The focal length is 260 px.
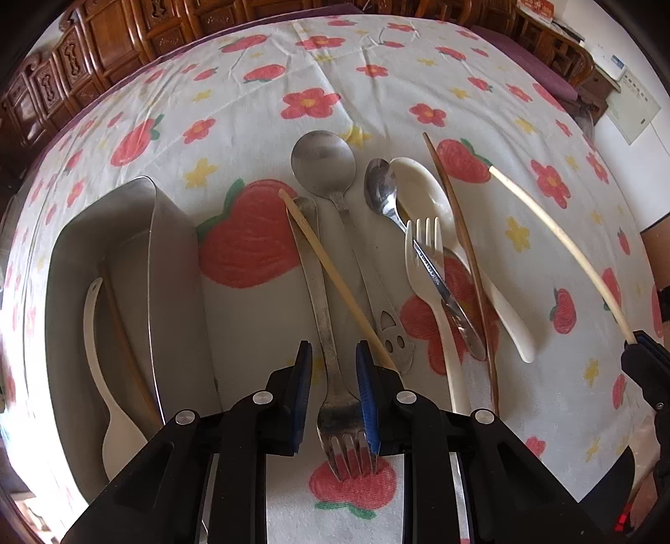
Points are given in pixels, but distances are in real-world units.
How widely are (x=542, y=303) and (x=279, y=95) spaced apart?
0.946 ft

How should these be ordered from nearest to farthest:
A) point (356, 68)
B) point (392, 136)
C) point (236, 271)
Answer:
point (236, 271)
point (392, 136)
point (356, 68)

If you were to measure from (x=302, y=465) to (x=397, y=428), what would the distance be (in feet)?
0.283

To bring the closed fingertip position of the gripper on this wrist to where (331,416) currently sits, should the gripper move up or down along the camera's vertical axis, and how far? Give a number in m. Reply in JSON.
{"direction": "down", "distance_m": 0.028}

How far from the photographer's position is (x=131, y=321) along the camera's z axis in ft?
0.461

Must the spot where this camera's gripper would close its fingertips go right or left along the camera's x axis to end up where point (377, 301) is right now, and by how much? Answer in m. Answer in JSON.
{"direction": "right", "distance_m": 0.024}

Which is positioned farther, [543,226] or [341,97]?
[341,97]

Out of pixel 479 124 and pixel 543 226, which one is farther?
pixel 479 124

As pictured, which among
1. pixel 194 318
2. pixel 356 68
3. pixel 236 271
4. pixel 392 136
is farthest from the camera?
pixel 356 68

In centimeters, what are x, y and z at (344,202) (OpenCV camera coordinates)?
(0.6, -5.3, 16.0)

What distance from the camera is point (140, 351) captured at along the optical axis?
0.135 m

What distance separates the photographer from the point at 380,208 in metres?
0.151

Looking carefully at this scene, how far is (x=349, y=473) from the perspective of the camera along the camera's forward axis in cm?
11.4

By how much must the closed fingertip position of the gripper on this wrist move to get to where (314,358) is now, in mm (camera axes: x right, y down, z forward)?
(-11, 5, 5)

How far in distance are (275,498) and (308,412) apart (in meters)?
0.064

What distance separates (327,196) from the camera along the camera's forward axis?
16.1 cm

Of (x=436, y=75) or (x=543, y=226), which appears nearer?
(x=543, y=226)

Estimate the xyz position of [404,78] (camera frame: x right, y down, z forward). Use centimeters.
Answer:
(7.5, -22.3, 20.5)

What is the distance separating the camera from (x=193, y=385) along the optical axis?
10.7cm

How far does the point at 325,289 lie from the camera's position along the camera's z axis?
14.5cm

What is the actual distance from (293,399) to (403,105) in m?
0.244

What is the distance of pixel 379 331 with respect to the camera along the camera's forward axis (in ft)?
0.452

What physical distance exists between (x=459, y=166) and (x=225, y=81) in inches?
10.90

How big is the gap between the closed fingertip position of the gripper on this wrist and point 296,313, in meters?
0.031

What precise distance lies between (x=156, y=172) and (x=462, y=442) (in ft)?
0.917

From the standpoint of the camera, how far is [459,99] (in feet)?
0.646

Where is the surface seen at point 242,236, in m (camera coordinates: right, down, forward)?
(-0.059, -0.031, 0.156)
